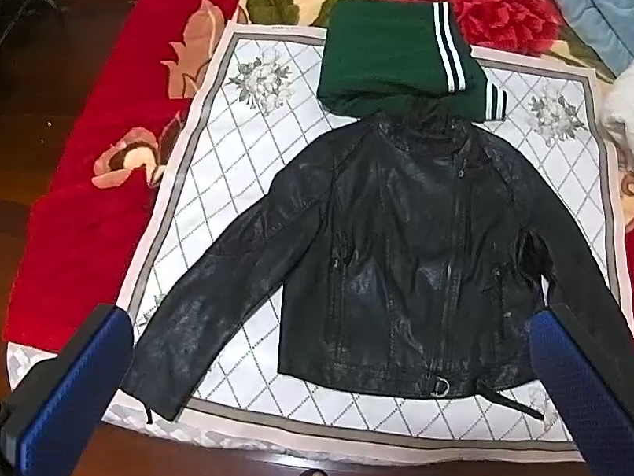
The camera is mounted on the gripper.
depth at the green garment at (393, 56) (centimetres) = 85.5
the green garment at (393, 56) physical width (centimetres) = 29.1
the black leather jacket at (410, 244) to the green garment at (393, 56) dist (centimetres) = 34.2
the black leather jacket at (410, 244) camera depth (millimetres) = 740
